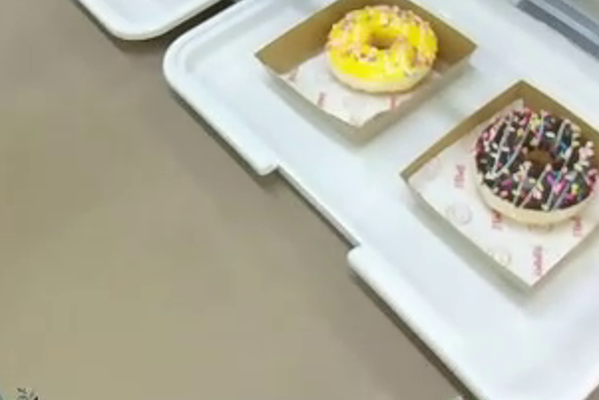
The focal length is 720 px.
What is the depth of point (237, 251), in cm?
53.9
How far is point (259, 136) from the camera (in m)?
0.588
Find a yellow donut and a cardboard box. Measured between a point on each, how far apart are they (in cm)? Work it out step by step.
Yellow donut: at (385, 46), depth ≈ 59.9 cm
Cardboard box: at (526, 253), depth ≈ 47.7 cm
Offset across the image ≈ 18.8 cm
Depth offset = 59.9 - 47.7 = 12.2 cm
Total distance = sqrt(offset across the image^2 + depth offset^2) = sqrt(18.8^2 + 12.2^2) = 22.4 cm
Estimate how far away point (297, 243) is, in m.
0.531
